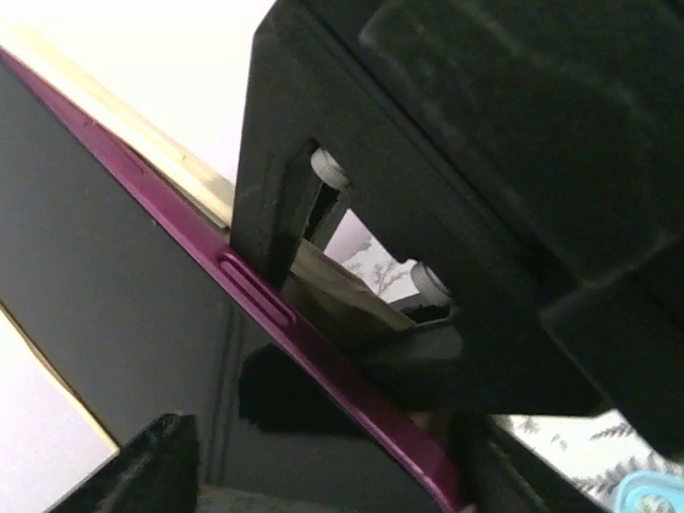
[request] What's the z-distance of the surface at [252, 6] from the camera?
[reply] Approximately 386 millimeters.
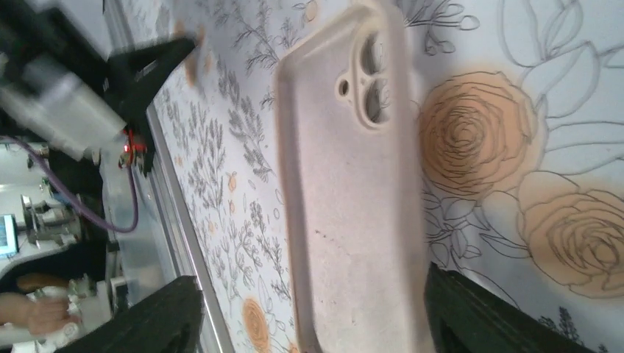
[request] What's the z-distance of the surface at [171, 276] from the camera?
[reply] Approximately 408 millimeters.
